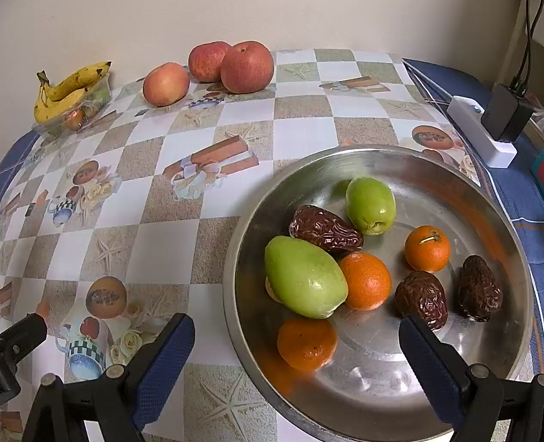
Q: Work out how far the steel bowl located at x=447, y=188 is from the camera's viewpoint. (in centimetres)
A: 19.8
Q: Let me check the distance from the white power strip located at x=479, y=130 to the steel bowl located at x=447, y=188. (in centimetres)
A: 13.4
Q: Farther one, the white power strip located at x=479, y=130 or pixel x=189, y=368?
A: white power strip located at x=479, y=130
